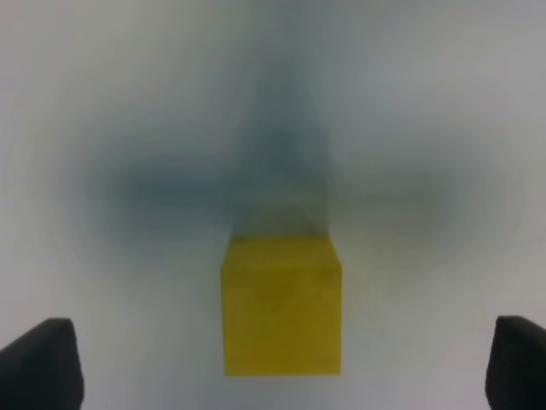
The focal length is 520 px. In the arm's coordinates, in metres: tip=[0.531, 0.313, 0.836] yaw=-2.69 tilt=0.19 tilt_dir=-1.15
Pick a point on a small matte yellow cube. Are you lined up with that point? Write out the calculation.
Small matte yellow cube: pixel (281, 282)
Where the gripper would land: (285, 259)
Offset right in the picture ≈ -0.002 m
Offset up in the picture ≈ -0.007 m
Picture right, in the arm's axes = (cos(yaw), sin(yaw)) = (cos(-2.69), sin(-2.69)) = (-0.900, -0.436)
Picture up, in the arm's axes = (-sin(yaw), cos(yaw)) = (0.436, -0.900)
Move = offset right × picture right + offset up × picture up = -0.002 × (-0.900, -0.436) + (-0.007) × (0.436, -0.900) = (-0.001, 0.007) m
New position = tip + move = (0.531, 0.313) + (-0.001, 0.007) = (0.530, 0.320) m
Length of the move = √((-0.001)² + 0.007²) = 0.007 m
Lined up (within 0.02 m)? 0.007 < 0.02, so yes
